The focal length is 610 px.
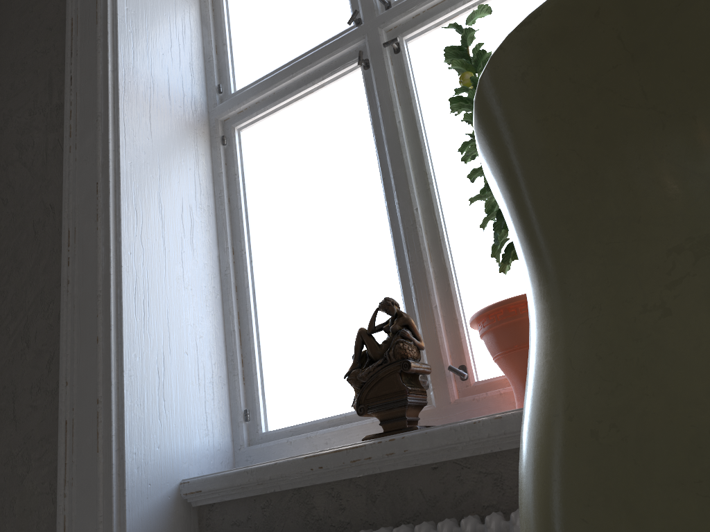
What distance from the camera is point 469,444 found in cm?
122

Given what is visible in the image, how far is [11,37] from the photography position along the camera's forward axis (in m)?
2.25

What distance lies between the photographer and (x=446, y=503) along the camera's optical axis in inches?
49.7

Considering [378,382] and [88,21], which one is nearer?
[378,382]

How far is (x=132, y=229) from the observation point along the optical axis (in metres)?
1.69

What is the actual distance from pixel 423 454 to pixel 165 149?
124 centimetres

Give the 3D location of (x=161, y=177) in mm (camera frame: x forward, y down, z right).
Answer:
(1857, -267, -664)

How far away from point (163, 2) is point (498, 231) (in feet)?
5.03

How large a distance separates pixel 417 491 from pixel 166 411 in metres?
0.71

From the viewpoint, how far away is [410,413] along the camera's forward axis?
4.54 feet

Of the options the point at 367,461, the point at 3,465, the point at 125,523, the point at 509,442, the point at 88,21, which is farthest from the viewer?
the point at 88,21

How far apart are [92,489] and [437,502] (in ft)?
2.69

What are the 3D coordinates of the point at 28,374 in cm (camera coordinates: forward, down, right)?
(173, 31, -100)

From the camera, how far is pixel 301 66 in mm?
1974

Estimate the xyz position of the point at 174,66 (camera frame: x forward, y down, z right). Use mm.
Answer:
(2069, -672, -698)

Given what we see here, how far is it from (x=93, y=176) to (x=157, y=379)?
611 mm

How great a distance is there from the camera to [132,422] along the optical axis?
151 centimetres

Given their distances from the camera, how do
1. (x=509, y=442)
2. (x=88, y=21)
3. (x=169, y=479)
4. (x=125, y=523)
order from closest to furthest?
1. (x=509, y=442)
2. (x=125, y=523)
3. (x=169, y=479)
4. (x=88, y=21)

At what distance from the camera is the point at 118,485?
4.73ft

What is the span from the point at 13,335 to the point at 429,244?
4.13 ft

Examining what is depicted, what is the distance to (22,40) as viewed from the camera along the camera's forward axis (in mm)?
2197

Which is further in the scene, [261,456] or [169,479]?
[261,456]

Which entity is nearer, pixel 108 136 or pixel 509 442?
pixel 509 442
